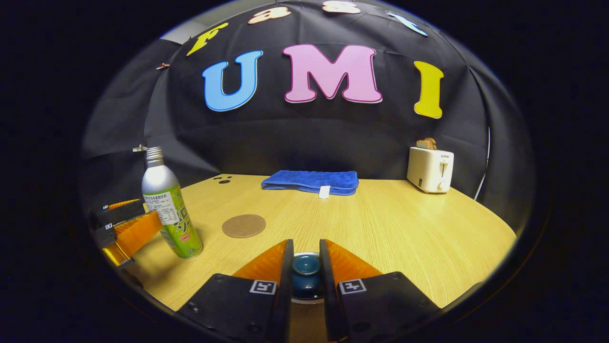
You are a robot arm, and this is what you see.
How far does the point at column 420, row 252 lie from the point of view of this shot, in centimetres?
17.7 centimetres
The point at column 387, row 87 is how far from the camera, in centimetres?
45.1 centimetres
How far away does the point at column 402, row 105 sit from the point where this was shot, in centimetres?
47.6 centimetres
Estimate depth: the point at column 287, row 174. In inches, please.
27.5 inches
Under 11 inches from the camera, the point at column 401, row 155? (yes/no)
No
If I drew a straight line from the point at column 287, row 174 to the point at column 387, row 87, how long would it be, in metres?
0.624 metres
